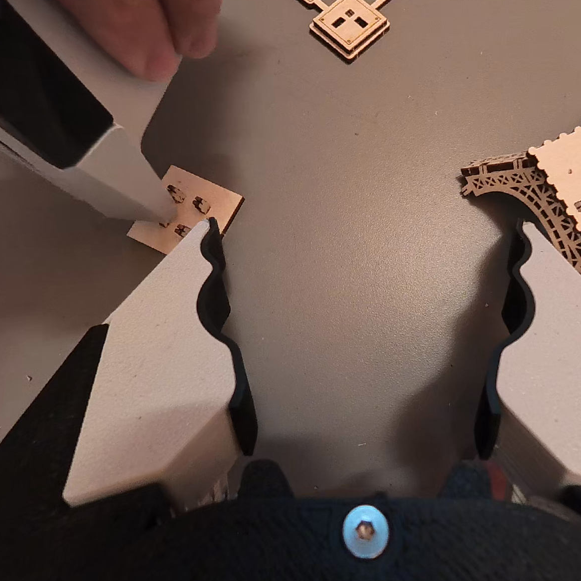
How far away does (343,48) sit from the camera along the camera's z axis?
155mm

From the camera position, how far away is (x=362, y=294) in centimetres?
14.3

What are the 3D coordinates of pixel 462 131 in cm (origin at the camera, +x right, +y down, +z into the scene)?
(7.0, -6.4, 14.4)

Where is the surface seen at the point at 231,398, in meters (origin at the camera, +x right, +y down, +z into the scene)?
(-0.009, 0.018, 0.076)

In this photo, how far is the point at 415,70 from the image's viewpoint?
0.499ft

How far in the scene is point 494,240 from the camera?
135 mm

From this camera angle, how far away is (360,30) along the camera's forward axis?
15.4 centimetres

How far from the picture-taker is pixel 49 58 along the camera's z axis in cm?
7.4

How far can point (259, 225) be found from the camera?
15.6 centimetres

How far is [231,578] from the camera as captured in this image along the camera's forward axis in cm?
5.1

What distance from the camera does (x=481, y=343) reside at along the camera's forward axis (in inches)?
5.17
